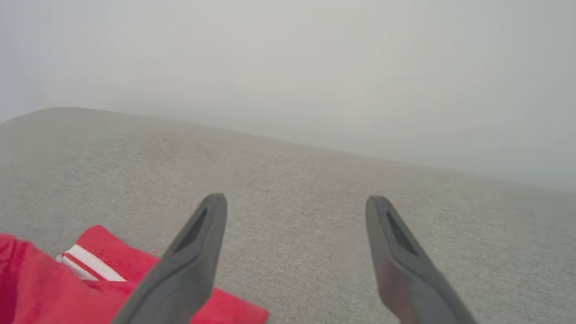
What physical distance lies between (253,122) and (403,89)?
0.910ft

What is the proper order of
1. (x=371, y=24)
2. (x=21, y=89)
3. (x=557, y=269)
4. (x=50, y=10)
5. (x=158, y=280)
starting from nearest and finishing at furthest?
(x=158, y=280) < (x=557, y=269) < (x=371, y=24) < (x=50, y=10) < (x=21, y=89)

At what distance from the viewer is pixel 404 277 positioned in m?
0.078

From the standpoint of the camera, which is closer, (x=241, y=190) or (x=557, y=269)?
(x=557, y=269)

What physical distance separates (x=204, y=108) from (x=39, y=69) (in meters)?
0.457

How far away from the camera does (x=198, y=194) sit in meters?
0.375

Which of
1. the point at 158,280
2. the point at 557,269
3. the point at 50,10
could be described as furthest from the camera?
the point at 50,10

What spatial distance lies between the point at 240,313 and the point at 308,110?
409 mm

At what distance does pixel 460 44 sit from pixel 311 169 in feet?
0.870

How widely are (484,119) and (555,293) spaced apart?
0.298 m

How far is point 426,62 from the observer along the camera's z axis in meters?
0.488

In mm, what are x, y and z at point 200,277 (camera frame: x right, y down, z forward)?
(-21, 28, 87)

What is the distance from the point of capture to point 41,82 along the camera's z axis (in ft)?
2.781

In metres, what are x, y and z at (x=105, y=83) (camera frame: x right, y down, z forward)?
(-0.395, -0.170, 0.762)

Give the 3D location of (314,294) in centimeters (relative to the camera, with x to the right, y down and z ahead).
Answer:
(2.0, 9.9, 26.9)

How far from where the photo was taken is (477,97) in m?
0.488

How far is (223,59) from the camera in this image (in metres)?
0.612

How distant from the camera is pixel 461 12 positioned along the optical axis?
43.6 cm

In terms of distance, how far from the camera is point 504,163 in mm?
524

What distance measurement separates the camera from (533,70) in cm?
44.2

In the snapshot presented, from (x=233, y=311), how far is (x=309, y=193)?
14.8 centimetres

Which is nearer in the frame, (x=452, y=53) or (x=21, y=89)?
(x=452, y=53)

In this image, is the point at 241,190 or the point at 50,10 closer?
the point at 241,190
